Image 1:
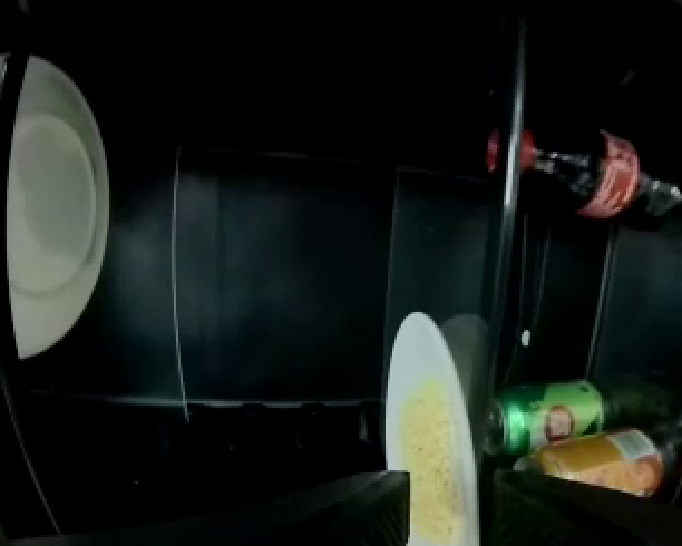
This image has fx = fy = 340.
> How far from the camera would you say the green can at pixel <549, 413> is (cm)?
It's roughly 22.7 cm from the lens.
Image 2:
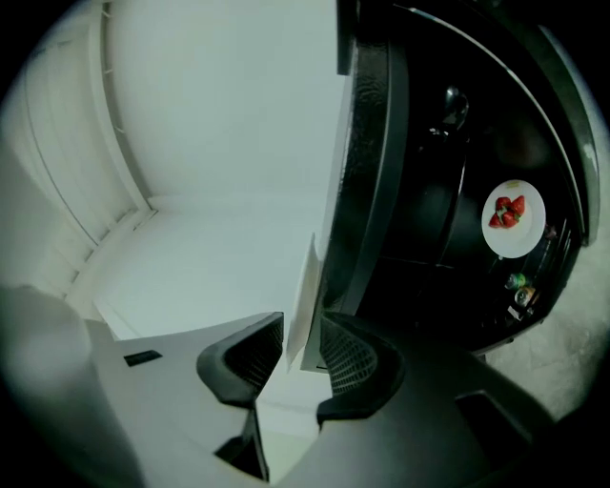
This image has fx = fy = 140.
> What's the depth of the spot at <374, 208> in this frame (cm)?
The depth is 9.2 cm.
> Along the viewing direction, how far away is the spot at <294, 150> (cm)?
Around 64.8 cm.
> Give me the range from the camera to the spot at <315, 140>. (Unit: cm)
Somewhere near 60.1 cm.
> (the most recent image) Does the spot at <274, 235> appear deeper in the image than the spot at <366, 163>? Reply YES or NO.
YES.
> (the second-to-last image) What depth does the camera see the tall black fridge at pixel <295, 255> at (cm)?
About 33.2 cm.
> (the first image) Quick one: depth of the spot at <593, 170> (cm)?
16.5 cm, roughly.
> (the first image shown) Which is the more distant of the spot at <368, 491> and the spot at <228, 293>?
The spot at <228, 293> is deeper.
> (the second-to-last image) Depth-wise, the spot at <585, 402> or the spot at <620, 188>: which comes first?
The spot at <620, 188>.
